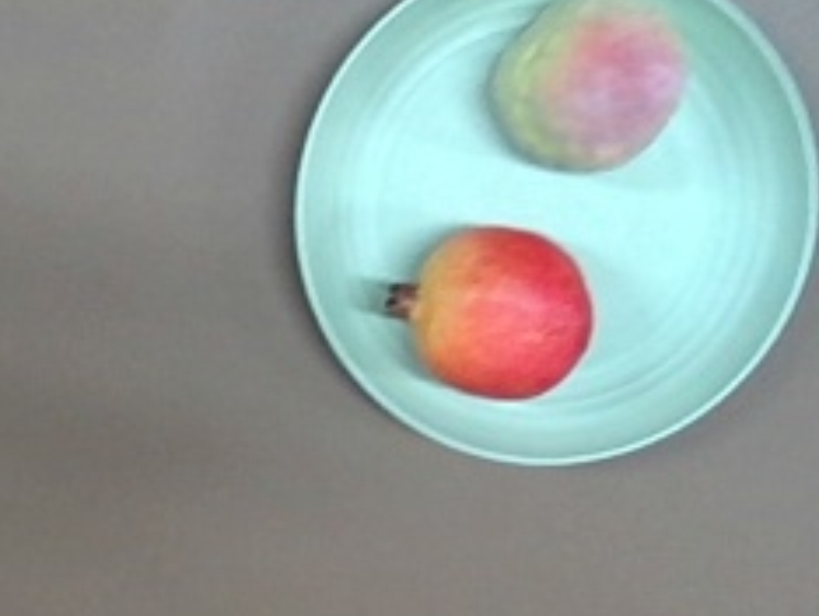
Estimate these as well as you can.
Could a hand that only just wraps around the fruit at (x=498, y=313) manage to wrap around the green plate at (x=691, y=236)?
[A] yes
[B] no
[B]
To blur out the part of the green plate at (x=691, y=236) for privacy, which half of the image can stay sharp, left or right?
[A] right
[B] left
[B]
